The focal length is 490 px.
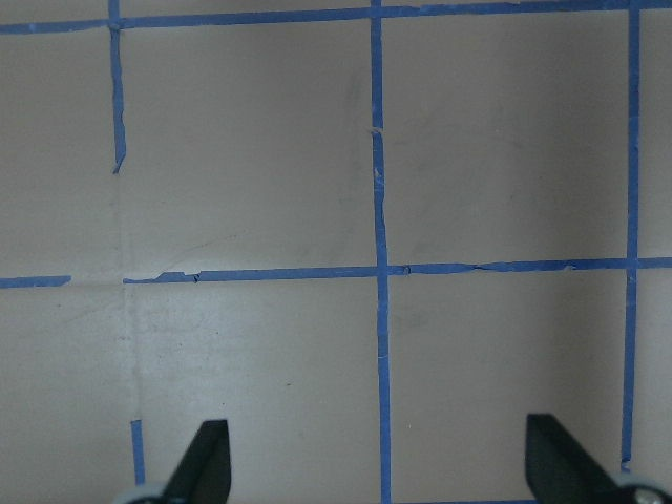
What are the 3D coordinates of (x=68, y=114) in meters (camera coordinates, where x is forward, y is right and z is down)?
(0.459, -0.260, -0.127)

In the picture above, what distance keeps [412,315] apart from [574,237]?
0.565 ft

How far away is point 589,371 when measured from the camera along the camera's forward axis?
18.69 inches

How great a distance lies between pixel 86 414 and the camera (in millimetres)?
483

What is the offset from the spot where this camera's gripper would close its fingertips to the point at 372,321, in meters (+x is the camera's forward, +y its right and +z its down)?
(0.313, 0.018, 0.011)

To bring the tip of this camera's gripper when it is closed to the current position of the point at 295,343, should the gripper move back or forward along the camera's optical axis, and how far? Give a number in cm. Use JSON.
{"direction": "forward", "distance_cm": 31.6}

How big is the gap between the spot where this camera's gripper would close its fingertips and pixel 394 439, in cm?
35.0

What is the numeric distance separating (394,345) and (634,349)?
0.235m

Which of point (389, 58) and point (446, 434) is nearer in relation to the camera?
point (389, 58)

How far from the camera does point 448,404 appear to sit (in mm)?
479

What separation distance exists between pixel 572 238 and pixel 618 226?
0.149 ft

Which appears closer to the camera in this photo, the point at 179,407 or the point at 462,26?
the point at 462,26

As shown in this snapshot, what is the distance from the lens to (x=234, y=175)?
1.518ft

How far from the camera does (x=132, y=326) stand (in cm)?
47.5

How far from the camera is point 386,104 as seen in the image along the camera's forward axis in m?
0.456

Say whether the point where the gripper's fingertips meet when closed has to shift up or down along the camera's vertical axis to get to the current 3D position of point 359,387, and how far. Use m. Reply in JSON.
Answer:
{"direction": "down", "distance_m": 0.077}

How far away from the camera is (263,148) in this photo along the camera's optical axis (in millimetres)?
460

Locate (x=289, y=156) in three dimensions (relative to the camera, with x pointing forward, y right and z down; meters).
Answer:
(0.461, -0.050, -0.087)

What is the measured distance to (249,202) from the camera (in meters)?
0.465

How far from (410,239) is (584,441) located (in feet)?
0.875

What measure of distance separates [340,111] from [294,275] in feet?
0.531

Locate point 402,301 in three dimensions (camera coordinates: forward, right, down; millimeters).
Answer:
(471, 58, 52)

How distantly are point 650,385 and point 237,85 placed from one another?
19.48 inches

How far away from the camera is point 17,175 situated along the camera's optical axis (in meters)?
0.464
